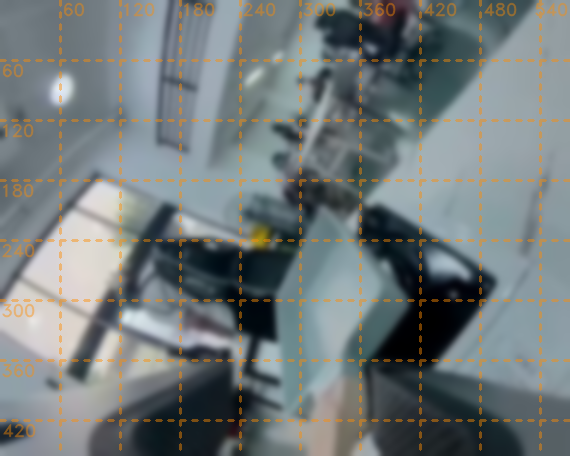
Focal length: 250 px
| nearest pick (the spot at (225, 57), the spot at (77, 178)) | The spot at (225, 57). |
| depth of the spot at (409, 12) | 206 centimetres. |
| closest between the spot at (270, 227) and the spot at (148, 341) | The spot at (148, 341). |
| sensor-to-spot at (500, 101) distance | 25 centimetres. |
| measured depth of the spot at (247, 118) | 707 centimetres. |
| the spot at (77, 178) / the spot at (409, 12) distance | 659 centimetres. |
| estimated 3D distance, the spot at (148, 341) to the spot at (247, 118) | 618 centimetres. |
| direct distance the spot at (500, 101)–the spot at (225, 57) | 506 centimetres. |
